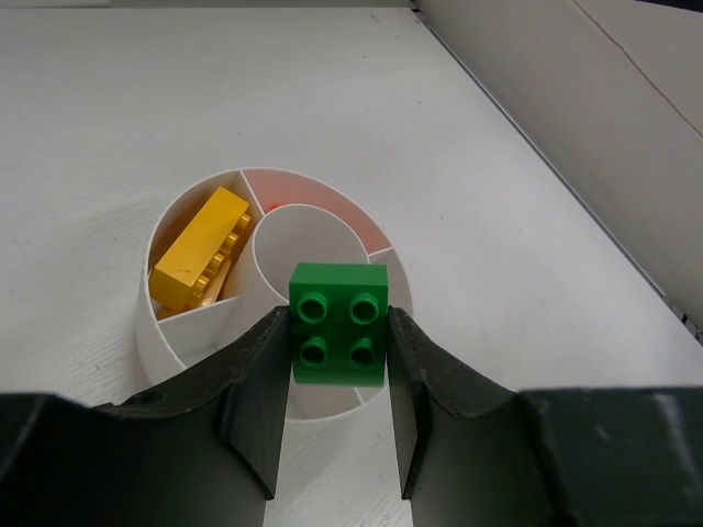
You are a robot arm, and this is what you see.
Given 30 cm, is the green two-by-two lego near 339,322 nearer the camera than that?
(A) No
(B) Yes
(B)
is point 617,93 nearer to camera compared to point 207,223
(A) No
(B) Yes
(A)
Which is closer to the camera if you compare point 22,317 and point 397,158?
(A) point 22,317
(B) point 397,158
(A)
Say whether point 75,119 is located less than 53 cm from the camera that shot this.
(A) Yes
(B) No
(A)
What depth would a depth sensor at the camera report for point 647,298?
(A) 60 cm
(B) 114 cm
(A)
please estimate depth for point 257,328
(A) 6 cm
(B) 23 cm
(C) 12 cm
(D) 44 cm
(C)
